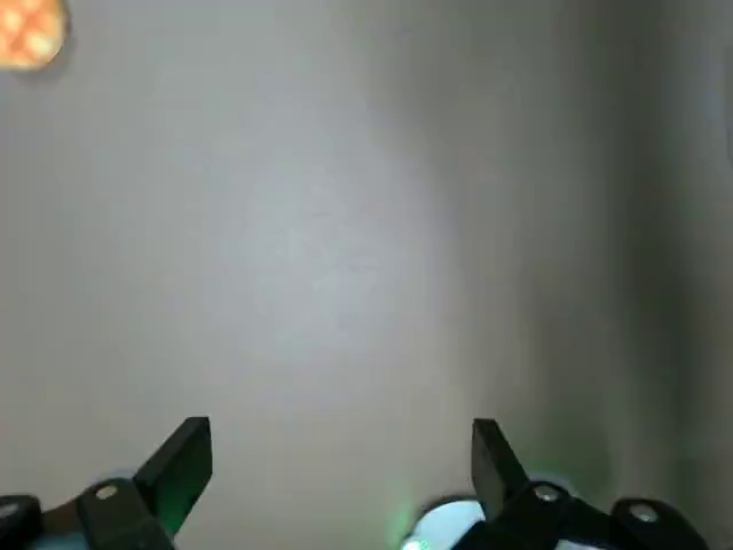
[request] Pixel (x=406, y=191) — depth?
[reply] Roughly 51.9cm
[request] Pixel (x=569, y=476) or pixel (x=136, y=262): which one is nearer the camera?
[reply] Pixel (x=136, y=262)
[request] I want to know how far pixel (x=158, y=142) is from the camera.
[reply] Roughly 49.5cm
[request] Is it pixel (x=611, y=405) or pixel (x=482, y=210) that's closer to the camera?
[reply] Pixel (x=482, y=210)
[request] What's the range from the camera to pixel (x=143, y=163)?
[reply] Roughly 50.3cm
